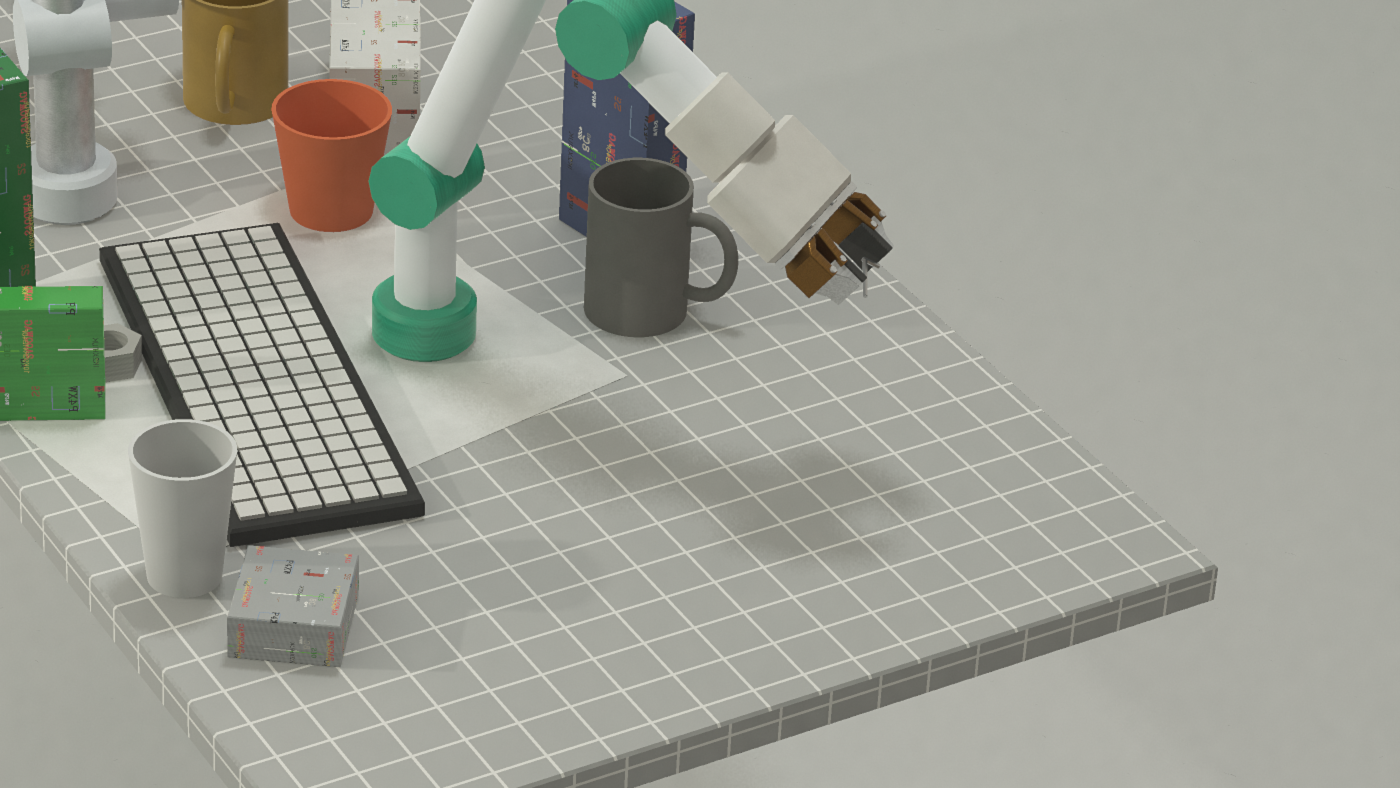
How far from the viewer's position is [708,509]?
3.065 meters

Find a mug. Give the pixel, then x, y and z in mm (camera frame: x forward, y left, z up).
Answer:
(234, 58), at (3416, 339, 245)

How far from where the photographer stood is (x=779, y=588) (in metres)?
2.995

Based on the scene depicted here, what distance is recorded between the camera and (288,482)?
3.036 metres

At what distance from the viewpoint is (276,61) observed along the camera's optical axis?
3.436 metres

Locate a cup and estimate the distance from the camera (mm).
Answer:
(330, 150), 3278 mm

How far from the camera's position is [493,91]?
3.073 m

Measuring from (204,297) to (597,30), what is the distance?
414 mm

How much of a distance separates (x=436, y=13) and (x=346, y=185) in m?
0.337

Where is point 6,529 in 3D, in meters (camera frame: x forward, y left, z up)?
(4.200, 0.622, -0.121)

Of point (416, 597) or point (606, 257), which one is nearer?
point (416, 597)

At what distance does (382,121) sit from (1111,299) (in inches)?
56.62

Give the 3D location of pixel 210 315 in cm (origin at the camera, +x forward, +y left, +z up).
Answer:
(319.8, 33.4, 5.4)

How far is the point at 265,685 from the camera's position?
288.4cm

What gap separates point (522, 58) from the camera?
11.648 feet

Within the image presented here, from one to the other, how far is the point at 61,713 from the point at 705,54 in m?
1.307

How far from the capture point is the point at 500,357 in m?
3.203

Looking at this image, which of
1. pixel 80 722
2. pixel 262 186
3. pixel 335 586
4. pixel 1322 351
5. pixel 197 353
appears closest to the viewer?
pixel 335 586
